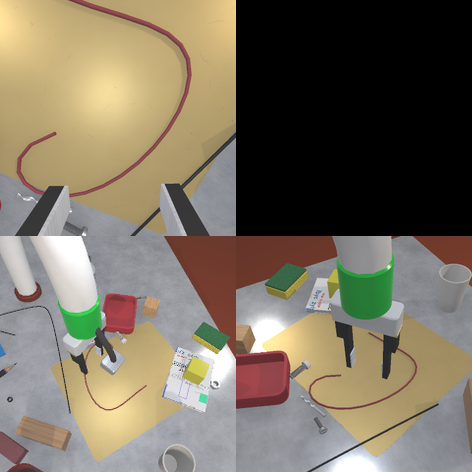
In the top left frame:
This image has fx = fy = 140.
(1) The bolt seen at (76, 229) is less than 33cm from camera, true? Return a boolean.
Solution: True
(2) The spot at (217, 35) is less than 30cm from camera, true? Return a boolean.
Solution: True
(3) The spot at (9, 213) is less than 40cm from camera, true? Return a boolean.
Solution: True
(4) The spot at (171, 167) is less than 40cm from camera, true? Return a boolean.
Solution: True
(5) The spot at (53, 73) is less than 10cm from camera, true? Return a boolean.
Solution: False
